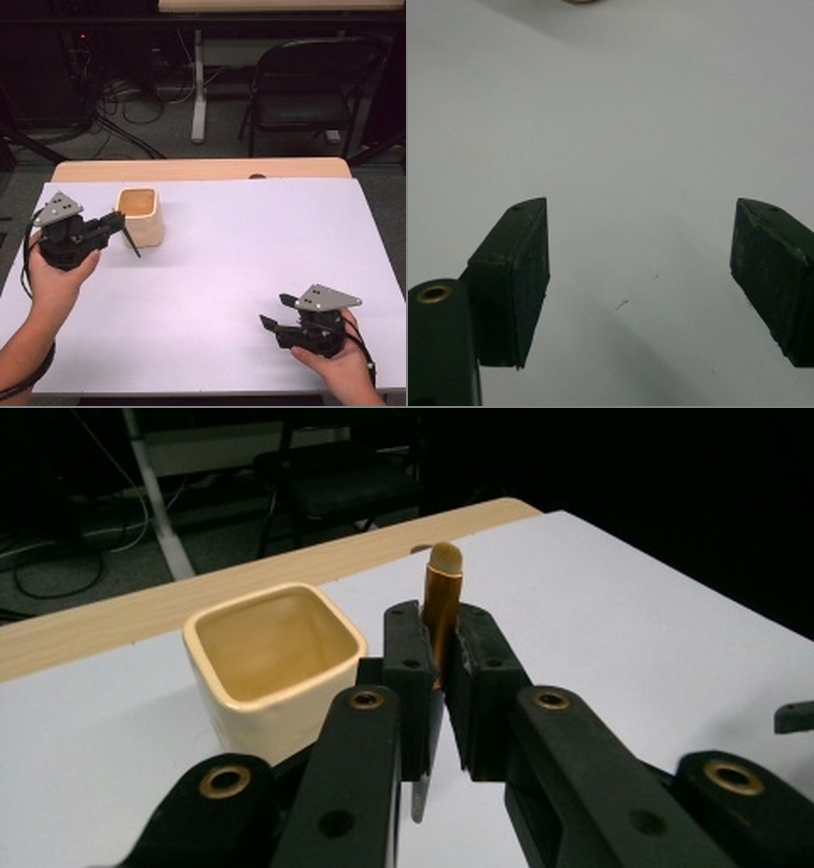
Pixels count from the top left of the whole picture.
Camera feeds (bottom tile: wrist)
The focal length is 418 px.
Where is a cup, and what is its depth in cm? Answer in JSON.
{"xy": [269, 667], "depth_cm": 28.5}
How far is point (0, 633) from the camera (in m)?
0.380
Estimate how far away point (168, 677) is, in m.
0.337
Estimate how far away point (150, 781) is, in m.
0.273
